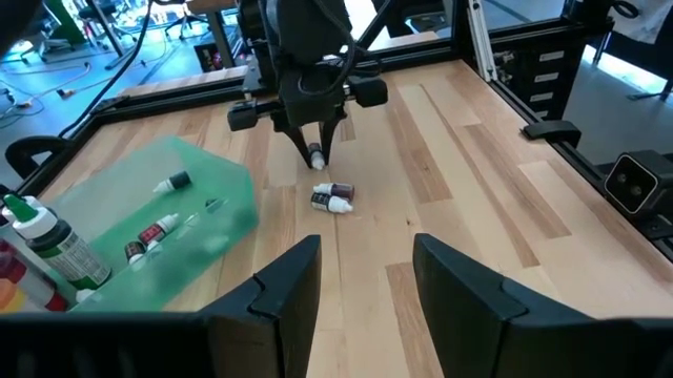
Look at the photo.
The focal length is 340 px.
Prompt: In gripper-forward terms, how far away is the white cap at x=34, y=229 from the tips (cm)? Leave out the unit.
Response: 17.2

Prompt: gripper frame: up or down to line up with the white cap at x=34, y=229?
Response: down

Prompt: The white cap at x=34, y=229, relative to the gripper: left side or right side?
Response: left

